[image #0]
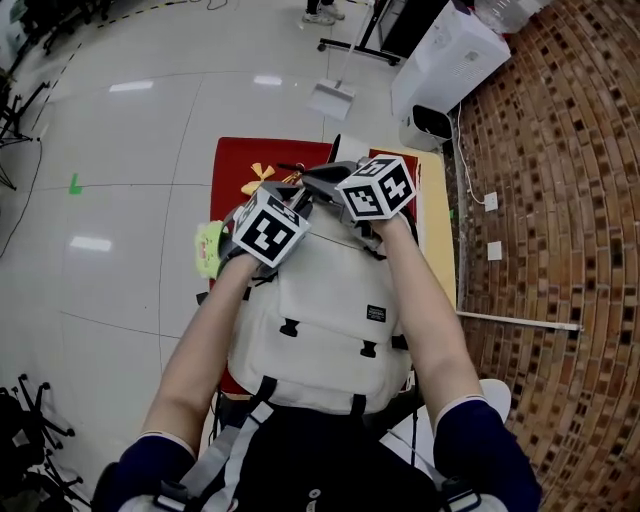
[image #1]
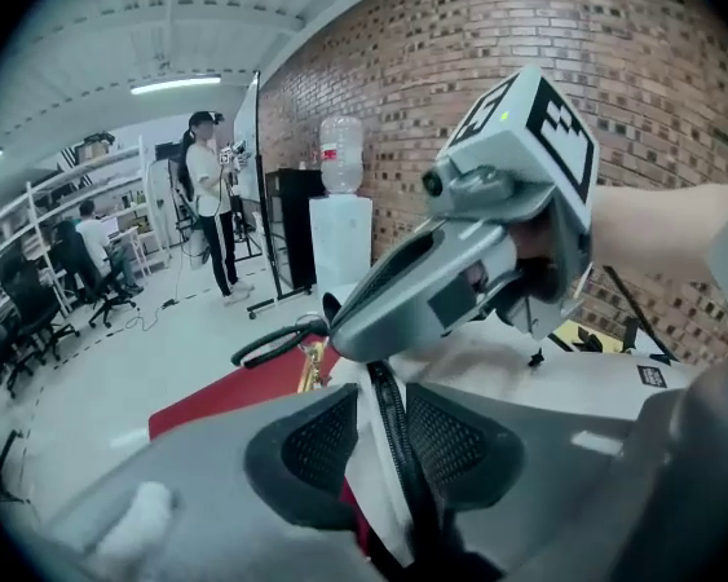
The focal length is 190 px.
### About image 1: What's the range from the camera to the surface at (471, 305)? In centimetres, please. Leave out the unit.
9.7

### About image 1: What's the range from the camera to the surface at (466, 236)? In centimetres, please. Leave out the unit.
9.6

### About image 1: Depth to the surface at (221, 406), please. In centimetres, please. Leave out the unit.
17.5

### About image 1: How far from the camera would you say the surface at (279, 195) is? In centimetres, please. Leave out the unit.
136.0

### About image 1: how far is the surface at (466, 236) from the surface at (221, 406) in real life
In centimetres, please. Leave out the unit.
27.9

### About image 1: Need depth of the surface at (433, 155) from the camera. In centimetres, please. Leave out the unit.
85.3

